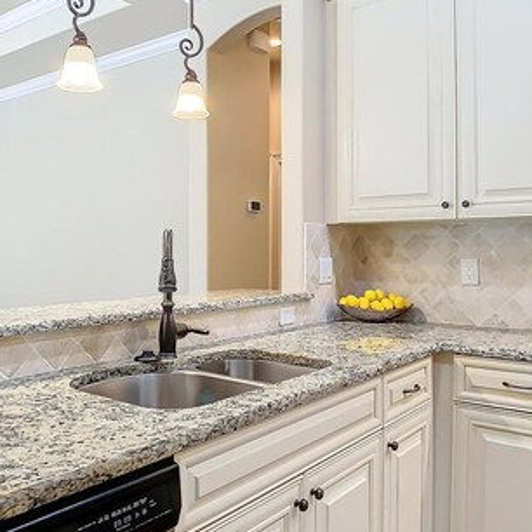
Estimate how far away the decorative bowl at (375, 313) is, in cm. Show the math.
Opposite edges: (337, 306), (412, 306)
Real span ≈ 33.3 cm
Apparent span = 412 - 337 = 75 px
Focal length ≈ 590 px
Depth = focal length × real span / apparent span = 590 × 33.3 / 75 = 262.0 cm
